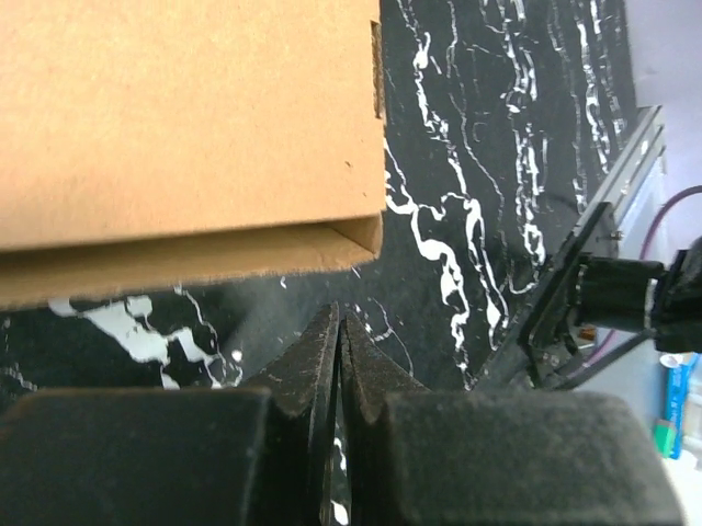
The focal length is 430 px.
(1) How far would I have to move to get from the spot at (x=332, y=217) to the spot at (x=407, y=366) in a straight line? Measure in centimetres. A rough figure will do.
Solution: 14 cm
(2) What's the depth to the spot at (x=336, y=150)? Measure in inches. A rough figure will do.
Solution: 5 in
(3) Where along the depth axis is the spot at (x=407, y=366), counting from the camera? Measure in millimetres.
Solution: 243 mm
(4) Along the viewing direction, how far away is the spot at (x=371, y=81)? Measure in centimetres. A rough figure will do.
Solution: 13 cm
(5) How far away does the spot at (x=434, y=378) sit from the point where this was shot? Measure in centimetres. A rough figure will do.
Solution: 26 cm
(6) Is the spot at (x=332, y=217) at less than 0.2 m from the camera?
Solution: yes
